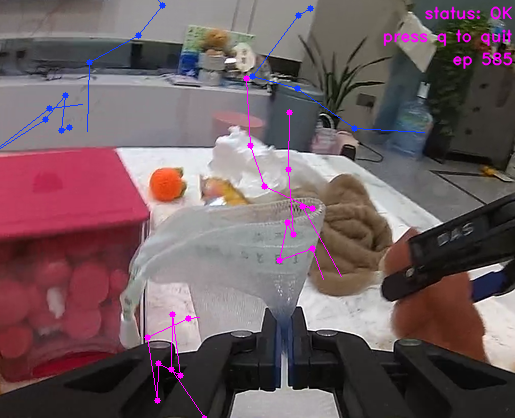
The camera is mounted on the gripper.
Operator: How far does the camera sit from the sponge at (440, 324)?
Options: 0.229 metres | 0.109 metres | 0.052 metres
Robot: 0.229 metres
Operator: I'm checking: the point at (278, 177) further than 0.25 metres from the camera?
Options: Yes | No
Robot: Yes
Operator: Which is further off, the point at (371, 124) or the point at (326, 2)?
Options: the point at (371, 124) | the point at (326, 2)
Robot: the point at (371, 124)
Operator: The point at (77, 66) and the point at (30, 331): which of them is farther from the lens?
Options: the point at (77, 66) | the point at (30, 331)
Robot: the point at (77, 66)
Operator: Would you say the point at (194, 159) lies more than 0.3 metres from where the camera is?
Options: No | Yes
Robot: Yes
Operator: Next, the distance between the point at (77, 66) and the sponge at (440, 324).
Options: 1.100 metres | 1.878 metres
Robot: 1.878 metres
